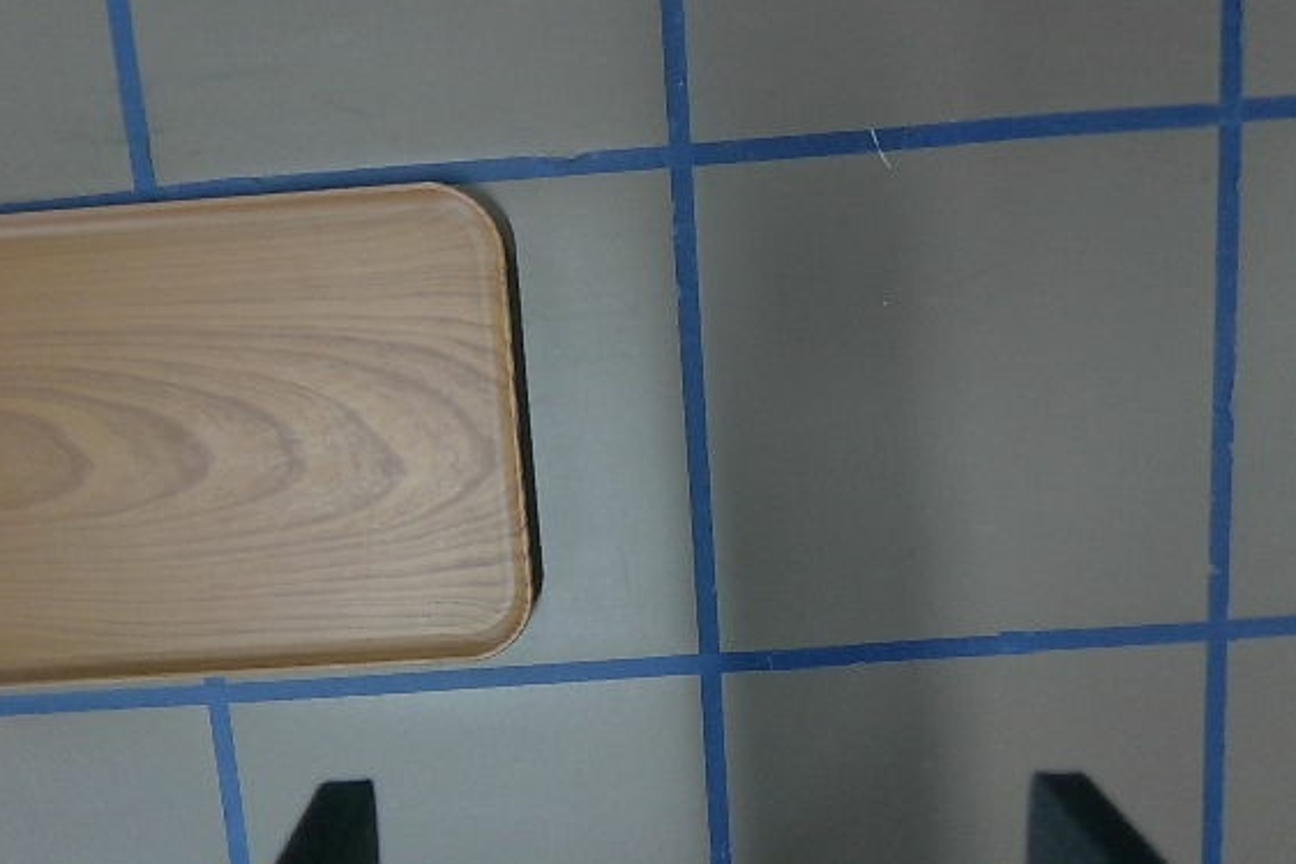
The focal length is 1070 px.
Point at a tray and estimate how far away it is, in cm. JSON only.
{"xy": [183, 434], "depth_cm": 49.5}
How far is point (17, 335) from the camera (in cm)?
48.8
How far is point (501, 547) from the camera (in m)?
0.500
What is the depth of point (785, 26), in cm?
46.1
